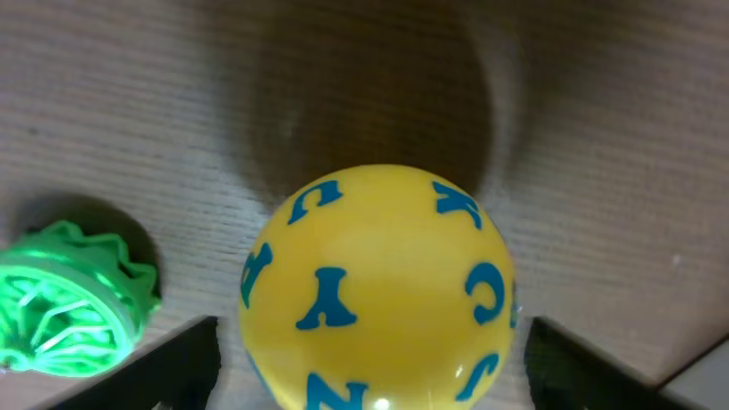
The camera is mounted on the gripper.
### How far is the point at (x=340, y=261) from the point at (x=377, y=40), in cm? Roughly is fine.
~6 cm

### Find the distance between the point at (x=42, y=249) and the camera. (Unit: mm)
~109 mm

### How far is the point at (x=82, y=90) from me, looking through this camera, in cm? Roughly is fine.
~10 cm

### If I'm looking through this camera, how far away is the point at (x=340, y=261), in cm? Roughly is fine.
~6 cm

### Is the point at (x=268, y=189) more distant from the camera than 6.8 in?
no

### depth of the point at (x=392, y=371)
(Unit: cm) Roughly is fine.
~6 cm

